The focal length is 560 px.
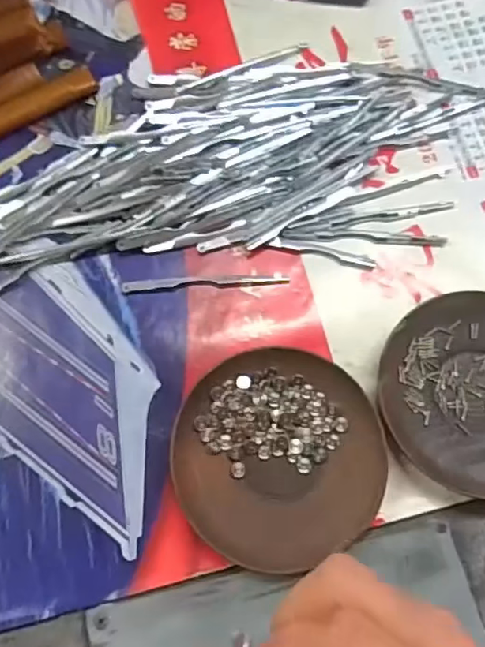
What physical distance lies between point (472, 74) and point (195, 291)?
10.18 inches

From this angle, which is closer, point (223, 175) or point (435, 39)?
point (223, 175)

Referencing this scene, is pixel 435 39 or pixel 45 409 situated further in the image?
pixel 435 39

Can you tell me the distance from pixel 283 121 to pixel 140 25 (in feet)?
0.457

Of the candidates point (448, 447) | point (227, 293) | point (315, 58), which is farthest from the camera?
point (315, 58)

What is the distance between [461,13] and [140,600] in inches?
17.77

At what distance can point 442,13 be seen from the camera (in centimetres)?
41.4

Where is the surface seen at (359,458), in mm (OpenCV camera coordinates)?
(65, 74, 313)

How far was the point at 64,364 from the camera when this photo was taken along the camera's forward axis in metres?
0.339

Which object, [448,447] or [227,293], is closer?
[448,447]

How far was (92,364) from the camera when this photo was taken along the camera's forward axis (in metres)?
0.338

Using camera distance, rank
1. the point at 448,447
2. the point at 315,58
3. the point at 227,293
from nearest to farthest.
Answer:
the point at 448,447
the point at 227,293
the point at 315,58

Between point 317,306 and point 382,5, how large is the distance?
24.5cm

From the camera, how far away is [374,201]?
367 millimetres

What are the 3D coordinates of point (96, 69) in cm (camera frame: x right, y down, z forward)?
(-10.4, -18.1, 39.4)

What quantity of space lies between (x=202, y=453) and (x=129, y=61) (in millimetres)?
279

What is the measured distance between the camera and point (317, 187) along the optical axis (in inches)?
14.38

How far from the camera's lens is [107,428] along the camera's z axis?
0.329 metres

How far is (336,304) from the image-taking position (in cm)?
35.1

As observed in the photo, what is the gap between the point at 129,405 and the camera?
33.1 centimetres

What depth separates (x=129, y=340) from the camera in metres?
0.342

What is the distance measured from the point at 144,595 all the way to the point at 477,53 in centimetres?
42.1

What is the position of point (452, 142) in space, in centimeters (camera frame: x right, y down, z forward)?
(14.5, -12.5, 38.4)
